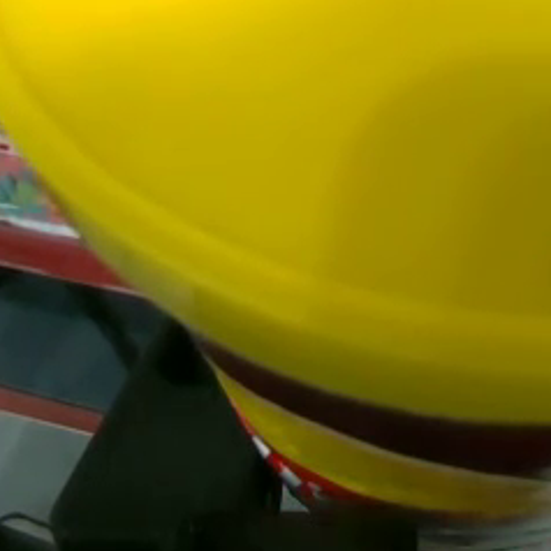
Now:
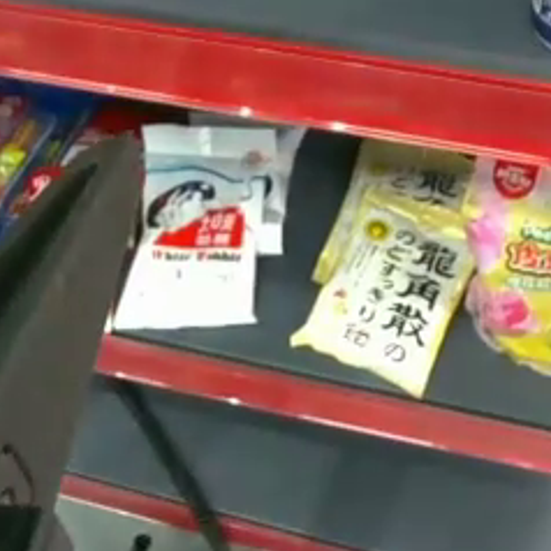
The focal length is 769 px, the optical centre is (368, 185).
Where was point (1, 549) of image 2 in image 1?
on the gripper
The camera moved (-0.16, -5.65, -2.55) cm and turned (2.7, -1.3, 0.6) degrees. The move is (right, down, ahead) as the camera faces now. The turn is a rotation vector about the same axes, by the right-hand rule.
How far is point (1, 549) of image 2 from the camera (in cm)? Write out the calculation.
In image 1: it moves with the camera, so can't triangulate
Depth by eye ≈ 6.1 cm
